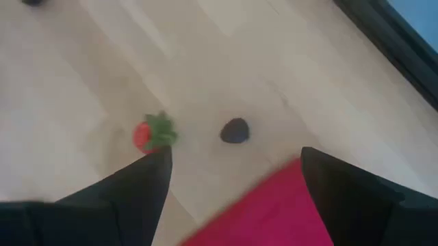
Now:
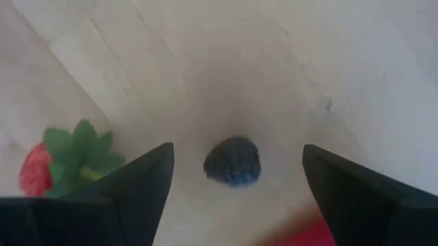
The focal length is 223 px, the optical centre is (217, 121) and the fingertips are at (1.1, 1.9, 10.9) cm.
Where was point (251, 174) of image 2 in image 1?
[244, 135]
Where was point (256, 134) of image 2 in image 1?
[246, 116]
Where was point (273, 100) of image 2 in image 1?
[255, 99]
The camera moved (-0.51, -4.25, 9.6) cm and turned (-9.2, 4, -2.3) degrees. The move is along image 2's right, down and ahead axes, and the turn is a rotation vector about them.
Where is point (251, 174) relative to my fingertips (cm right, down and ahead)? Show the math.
In image 1: (244, 135)
Lens distortion: small
With the camera's turn undone = (244, 135) rotated by (9.2, -4, 2.3) degrees = (228, 100)
Parallax in y = 100 - 174 = -74 px
Pixels from centre = 100 - 121 = -21 px
Depth = (focal length * move down - pixels from centre * move ahead) / parallax = (223 * (-4.25) - (-21) * 9.6) / (-74) = (-947.75 - (-201.6)) / (-74) = -746.15 / (-74) = 10.1 cm
Right of the camera = (x - centre x) * depth / focal length = (251 - 217) * 10.1 / 223 = 1.5 cm
Down from the camera = (y - centre y) * depth / focal length = (174 - 121) * 10.1 / 223 = 2.4 cm
From the fingertips = (right, down, depth) - fingertips = (1.5, 2.4, 10.1) - (1.1, 1.9, 10.9) = (0.4, 0.5, -0.8) cm
Is that point where the fingertips would close? yes
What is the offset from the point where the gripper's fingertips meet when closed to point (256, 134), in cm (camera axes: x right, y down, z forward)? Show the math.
In image 1: (246, 116)
Lens distortion: small
With the camera's turn undone = (246, 116) rotated by (9.2, -4, 2.3) degrees = (232, 81)
Parallax in y = 81 - 134 = -53 px
Pixels from centre = 81 - 121 = -40 px
Depth = (focal length * move down - pixels from centre * move ahead) / parallax = (223 * (-4.25) - (-40) * 9.6) / (-53) = (-947.75 - (-384)) / (-53) = -563.75 / (-53) = 10.6 cm
Right of the camera = (x - centre x) * depth / focal length = (256 - 217) * 10.6 / 223 = 1.9 cm
Down from the camera = (y - centre y) * depth / focal length = (134 - 121) * 10.6 / 223 = 0.6 cm
From the fingertips = (right, down, depth) - fingertips = (1.9, 0.6, 10.6) - (1.1, 1.9, 10.9) = (0.8, -1.3, -0.3) cm
Is that point where the fingertips would close? maybe
